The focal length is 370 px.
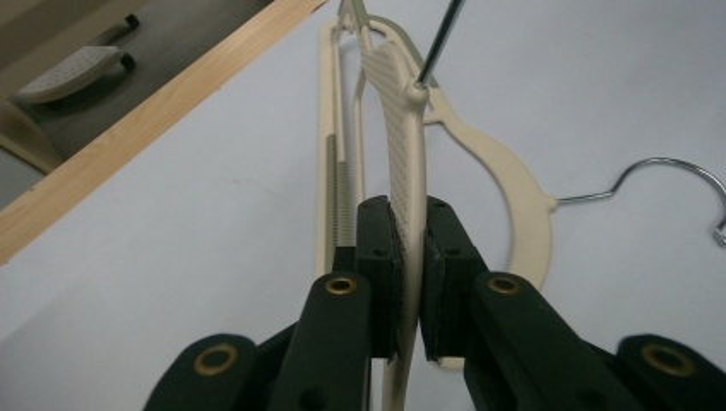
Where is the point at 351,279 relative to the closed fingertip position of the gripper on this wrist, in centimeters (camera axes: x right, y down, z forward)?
(-1.2, 0.7, -4.2)

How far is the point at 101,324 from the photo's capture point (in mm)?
221

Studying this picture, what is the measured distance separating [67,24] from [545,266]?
135.8 cm

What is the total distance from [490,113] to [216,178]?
0.628 ft

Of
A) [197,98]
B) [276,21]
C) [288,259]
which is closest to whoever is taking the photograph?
[288,259]

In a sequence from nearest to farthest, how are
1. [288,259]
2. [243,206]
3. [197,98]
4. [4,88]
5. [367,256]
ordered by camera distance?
[367,256], [288,259], [243,206], [197,98], [4,88]

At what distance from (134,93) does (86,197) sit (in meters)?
1.421

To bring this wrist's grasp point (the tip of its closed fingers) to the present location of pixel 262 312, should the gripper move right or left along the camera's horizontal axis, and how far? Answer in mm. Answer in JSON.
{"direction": "left", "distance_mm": 65}

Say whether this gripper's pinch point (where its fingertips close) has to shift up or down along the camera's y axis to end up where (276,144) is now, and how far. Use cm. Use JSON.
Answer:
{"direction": "up", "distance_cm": 5.1}

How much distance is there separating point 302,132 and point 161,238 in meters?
0.119

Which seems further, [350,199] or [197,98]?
[197,98]

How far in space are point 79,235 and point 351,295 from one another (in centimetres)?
28.2

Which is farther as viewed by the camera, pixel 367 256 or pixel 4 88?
pixel 4 88

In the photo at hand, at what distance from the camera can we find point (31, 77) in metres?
1.038

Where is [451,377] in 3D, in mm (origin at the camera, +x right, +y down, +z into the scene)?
(39, 77, 166)

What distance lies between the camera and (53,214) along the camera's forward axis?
12.20 inches

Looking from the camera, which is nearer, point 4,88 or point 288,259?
point 288,259

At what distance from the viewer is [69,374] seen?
20.9 cm

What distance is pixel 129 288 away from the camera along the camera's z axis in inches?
9.08

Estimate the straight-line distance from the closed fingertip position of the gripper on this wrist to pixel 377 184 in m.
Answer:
0.117

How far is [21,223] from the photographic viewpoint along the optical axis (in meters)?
0.314

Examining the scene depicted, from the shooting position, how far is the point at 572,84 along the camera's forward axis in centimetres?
23.5

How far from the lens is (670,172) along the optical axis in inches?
7.56

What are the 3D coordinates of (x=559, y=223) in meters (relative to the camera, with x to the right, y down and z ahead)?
(0.101, 0.009, 0.192)

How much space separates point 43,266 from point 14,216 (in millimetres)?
108

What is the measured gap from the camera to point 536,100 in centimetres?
23.6

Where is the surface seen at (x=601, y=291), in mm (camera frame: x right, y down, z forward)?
(110, 40, 170)
